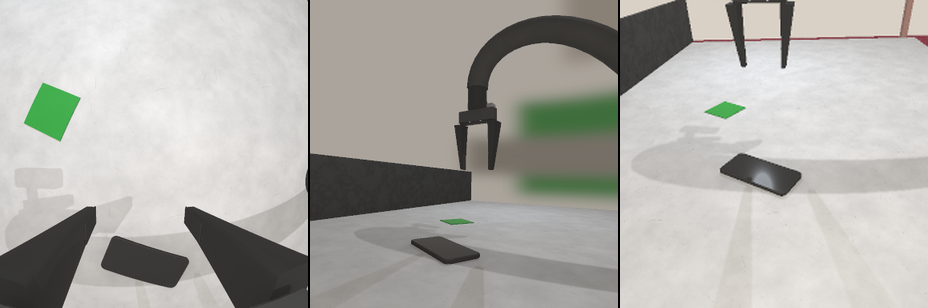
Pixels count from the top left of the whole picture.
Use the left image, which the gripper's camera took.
the tile relative to gripper (centimetres) = left by 15.0; up by 12.5; forward by 17.0
the phone along-axis offset from the gripper tips (centimetres) = 15.5
the phone left-right offset relative to the gripper (centimetres) = right by 1.6
